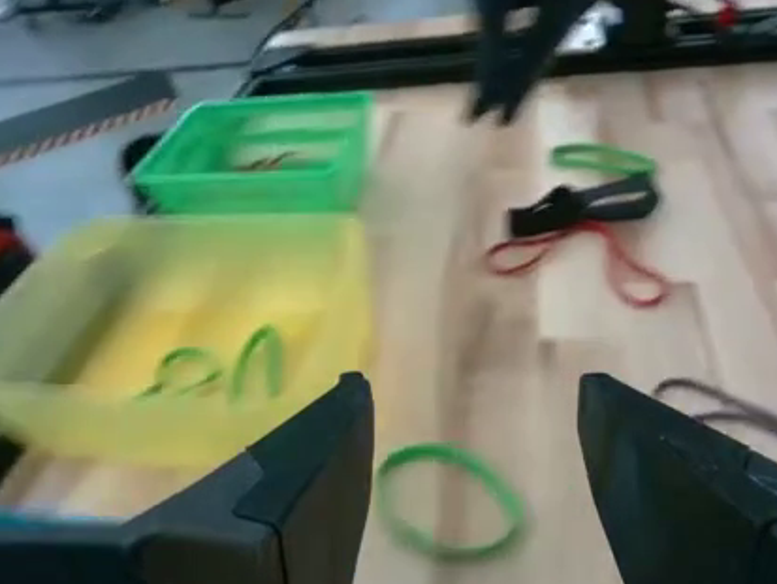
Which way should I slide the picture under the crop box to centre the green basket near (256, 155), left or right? right
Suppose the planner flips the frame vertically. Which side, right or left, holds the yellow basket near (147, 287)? left
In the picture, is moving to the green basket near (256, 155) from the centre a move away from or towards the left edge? towards
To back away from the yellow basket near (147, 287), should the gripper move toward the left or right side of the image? right
